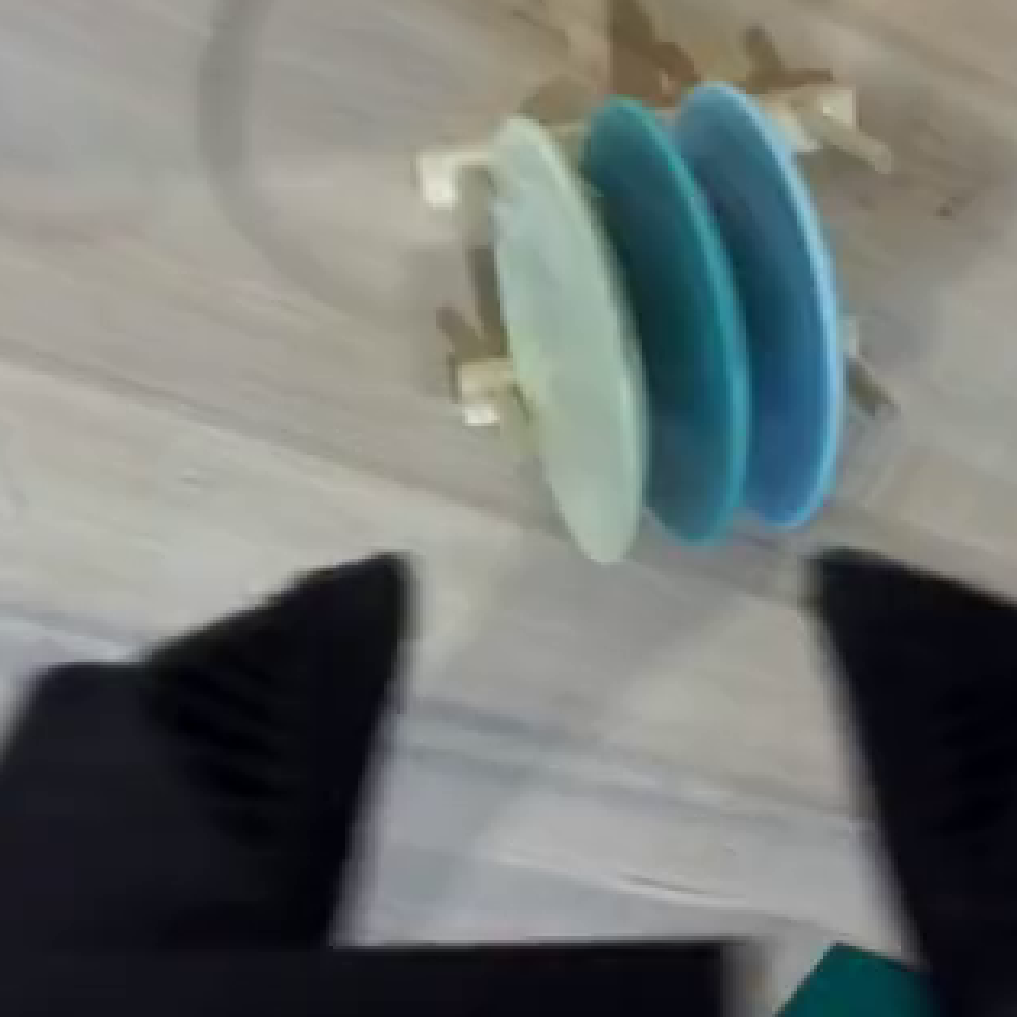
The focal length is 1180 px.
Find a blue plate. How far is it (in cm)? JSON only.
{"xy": [776, 276], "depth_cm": 26.6}
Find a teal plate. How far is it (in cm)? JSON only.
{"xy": [673, 311], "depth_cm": 27.7}
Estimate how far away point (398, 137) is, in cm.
33.6
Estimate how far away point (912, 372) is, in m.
0.399
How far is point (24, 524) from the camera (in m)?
0.370
